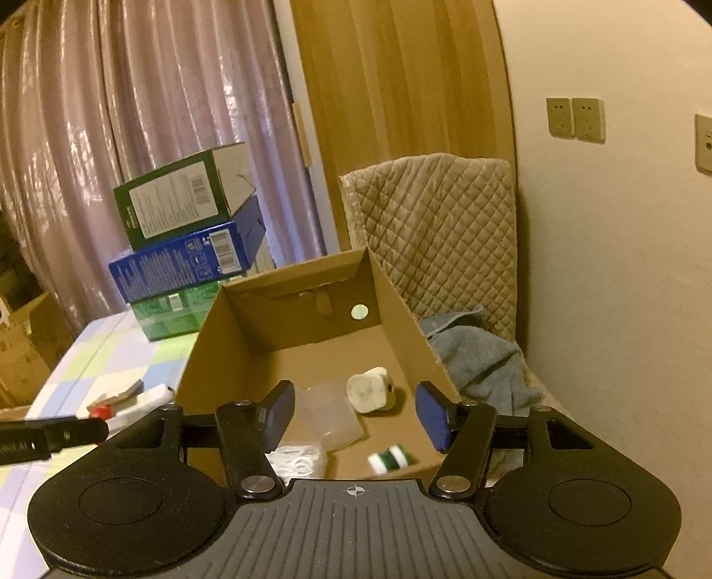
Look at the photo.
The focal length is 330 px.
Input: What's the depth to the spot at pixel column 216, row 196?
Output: The depth is 479 millimetres.
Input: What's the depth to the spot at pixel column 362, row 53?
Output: The depth is 567 millimetres.
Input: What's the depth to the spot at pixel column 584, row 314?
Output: The depth is 651 millimetres.
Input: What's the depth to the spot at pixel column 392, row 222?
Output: The depth is 707 millimetres.
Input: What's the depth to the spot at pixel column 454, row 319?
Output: The depth is 749 millimetres.
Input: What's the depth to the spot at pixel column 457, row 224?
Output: The depth is 727 millimetres.
